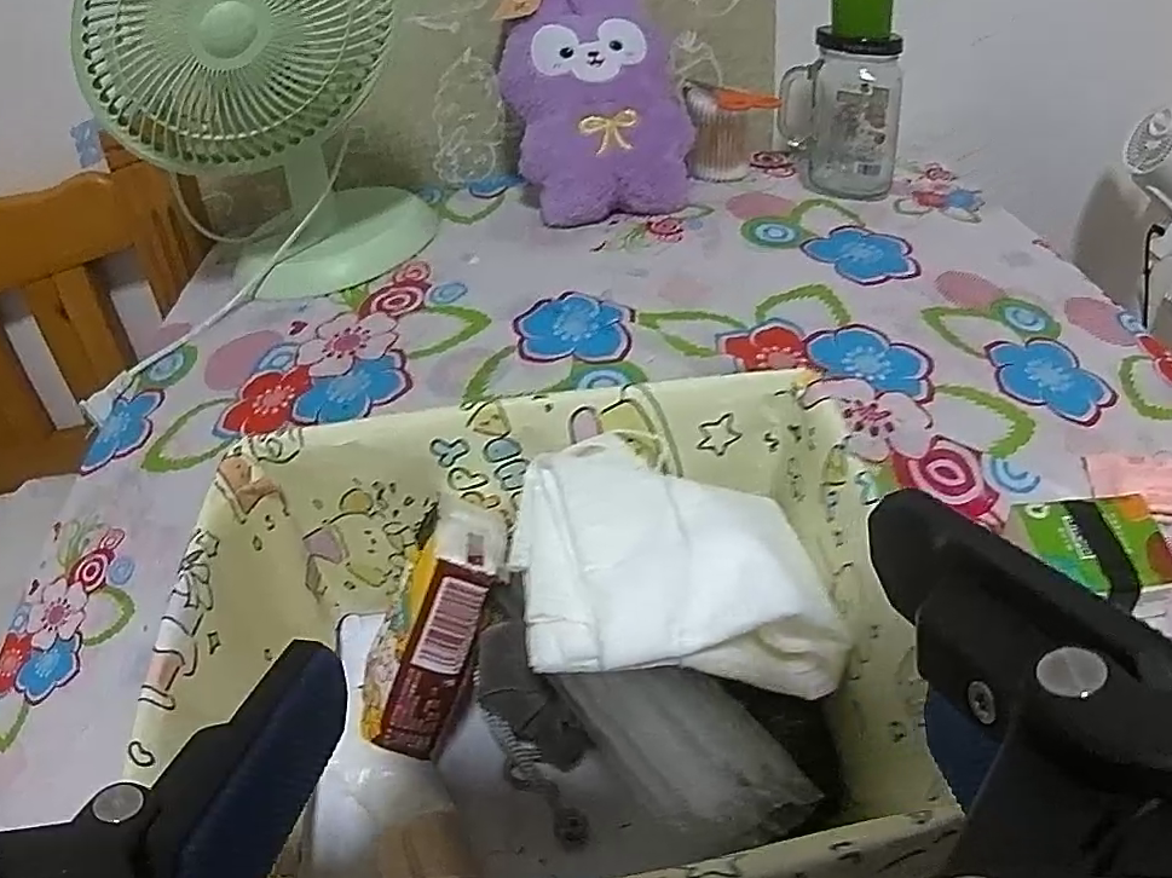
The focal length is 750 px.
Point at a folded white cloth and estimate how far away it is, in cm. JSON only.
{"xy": [671, 577], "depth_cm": 18.2}
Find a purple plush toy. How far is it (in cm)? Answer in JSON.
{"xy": [606, 105], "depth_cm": 52.0}
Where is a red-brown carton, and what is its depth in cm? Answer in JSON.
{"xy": [436, 648], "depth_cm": 19.7}
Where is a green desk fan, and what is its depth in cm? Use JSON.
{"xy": [236, 42], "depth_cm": 34.2}
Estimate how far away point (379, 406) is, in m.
0.40
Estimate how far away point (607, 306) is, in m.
0.46
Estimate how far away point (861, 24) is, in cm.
49.5
